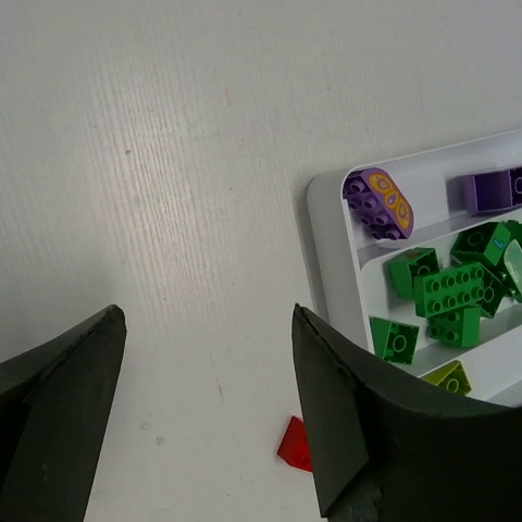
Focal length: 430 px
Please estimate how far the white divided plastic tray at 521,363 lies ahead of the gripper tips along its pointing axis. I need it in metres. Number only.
0.112
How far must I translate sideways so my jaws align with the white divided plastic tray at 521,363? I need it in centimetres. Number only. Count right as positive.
30.2
